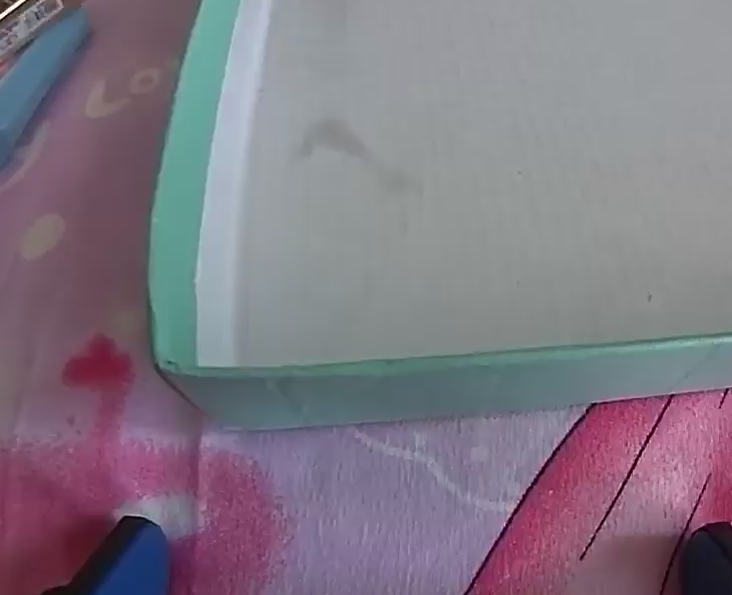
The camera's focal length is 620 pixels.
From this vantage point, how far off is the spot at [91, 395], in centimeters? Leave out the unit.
12.1
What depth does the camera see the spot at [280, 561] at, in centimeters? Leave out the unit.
10.4
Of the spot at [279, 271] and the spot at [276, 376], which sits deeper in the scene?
spot at [279, 271]
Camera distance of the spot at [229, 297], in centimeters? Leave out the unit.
12.6
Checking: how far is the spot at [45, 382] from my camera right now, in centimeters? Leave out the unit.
12.3
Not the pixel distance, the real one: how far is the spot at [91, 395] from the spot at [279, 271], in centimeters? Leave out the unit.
4.8
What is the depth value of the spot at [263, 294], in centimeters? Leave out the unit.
12.7
